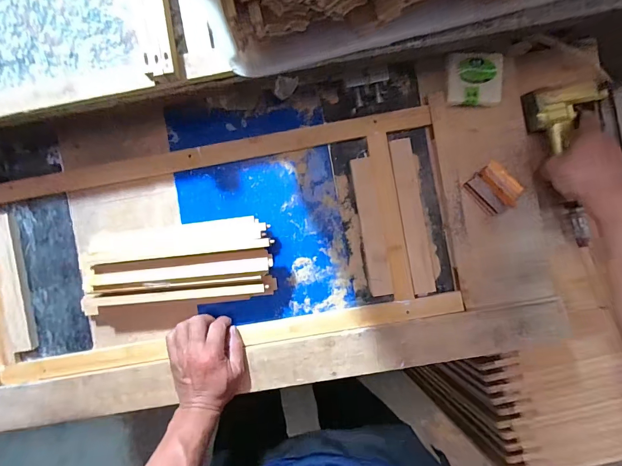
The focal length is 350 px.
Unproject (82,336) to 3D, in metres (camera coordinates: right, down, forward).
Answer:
(-0.352, 0.158, 0.511)

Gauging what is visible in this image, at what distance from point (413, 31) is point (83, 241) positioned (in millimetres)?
543

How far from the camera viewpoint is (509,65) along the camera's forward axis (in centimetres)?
52.4

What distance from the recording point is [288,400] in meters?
1.09

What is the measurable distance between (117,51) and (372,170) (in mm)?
369

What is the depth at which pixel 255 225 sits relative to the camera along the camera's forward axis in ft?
1.63

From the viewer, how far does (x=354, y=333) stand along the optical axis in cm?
50.9

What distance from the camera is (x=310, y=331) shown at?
1.694 feet

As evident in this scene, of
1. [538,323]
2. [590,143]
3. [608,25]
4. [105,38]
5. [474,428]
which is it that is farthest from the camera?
[608,25]

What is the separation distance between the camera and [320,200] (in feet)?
1.72

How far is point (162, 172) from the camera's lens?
0.51 metres

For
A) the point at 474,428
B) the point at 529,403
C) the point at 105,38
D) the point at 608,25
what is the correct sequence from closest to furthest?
the point at 105,38 < the point at 529,403 < the point at 474,428 < the point at 608,25

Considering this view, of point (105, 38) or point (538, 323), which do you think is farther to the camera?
point (538, 323)

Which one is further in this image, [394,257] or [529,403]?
[529,403]

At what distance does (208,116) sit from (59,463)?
1.67m

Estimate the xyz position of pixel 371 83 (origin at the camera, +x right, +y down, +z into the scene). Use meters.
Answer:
(0.084, -0.213, 0.502)

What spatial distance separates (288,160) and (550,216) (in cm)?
41.4

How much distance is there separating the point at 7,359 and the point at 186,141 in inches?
16.78

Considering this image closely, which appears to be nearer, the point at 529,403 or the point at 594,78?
the point at 594,78

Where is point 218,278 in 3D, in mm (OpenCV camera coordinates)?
(-129, 63, 472)

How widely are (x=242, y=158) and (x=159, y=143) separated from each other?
5.07 inches

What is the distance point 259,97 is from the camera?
506mm

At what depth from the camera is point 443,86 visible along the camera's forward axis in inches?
20.23
